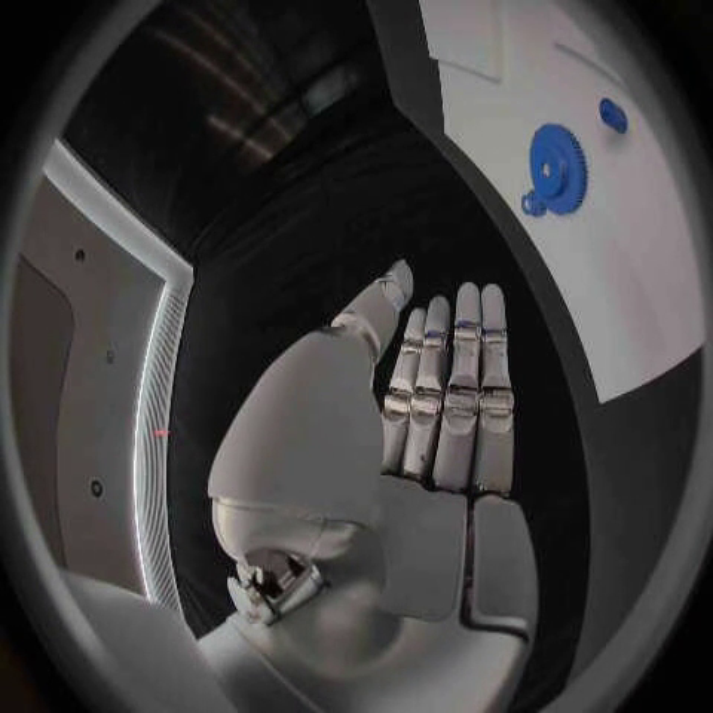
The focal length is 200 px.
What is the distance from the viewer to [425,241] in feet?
2.101

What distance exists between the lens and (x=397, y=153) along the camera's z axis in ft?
2.647

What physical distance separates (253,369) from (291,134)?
974mm

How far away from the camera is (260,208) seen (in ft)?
3.541

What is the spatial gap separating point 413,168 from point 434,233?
35.4cm

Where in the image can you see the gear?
[559, 165]

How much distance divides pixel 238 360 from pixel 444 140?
937mm

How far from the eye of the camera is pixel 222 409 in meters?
0.771

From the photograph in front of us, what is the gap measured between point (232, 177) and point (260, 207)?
0.245m

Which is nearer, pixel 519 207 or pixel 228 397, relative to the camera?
pixel 519 207

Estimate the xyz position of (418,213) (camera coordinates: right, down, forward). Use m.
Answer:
(0.222, -0.436, 0.679)

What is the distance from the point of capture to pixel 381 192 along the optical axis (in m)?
0.767

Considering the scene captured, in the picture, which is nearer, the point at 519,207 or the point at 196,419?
the point at 519,207

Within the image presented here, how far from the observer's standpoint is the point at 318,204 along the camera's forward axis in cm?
88.1

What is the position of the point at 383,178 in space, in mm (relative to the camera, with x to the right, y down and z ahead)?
(110, -647, 785)

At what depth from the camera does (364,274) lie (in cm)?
68.5

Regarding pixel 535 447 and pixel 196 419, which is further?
pixel 196 419

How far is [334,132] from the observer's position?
32.53 inches
